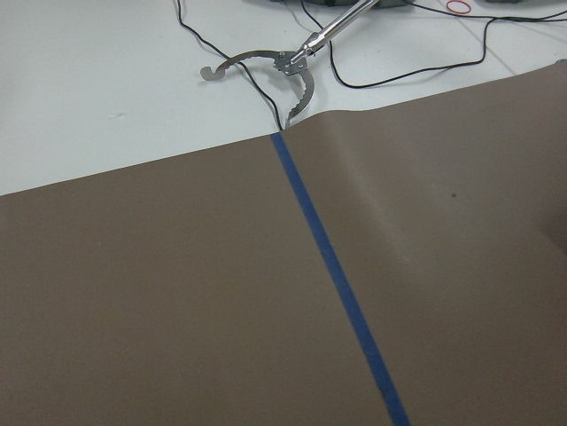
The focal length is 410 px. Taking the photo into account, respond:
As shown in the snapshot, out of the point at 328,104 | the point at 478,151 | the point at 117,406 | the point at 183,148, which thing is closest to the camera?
the point at 117,406

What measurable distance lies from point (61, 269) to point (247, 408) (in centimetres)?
17.1

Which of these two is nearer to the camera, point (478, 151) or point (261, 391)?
point (261, 391)

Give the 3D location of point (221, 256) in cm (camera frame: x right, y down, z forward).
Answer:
(-4.7, 3.1, 31.3)

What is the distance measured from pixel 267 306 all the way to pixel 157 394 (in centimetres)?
8.9

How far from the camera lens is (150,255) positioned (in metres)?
0.312

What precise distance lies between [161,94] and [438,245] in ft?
1.403

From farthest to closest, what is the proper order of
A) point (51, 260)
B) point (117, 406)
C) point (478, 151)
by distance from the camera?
point (478, 151) > point (51, 260) > point (117, 406)

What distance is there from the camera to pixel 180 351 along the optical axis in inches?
10.71

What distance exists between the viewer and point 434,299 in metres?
0.293

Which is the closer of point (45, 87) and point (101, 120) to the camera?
point (101, 120)

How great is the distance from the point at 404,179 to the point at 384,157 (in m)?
0.029

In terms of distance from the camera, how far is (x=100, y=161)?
0.500 meters

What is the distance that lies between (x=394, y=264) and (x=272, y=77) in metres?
0.385

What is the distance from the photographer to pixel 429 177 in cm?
35.7

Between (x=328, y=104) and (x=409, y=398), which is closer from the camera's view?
(x=409, y=398)

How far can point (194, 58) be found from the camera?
0.619m

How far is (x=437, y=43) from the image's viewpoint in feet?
2.137

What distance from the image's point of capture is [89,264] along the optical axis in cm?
30.8

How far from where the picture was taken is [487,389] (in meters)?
0.259

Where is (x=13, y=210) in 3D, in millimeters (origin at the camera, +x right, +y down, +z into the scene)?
(-220, -4, 334)

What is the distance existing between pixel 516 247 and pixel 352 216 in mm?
128

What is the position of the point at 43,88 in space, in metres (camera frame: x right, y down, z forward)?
(-0.335, -0.177, 0.573)
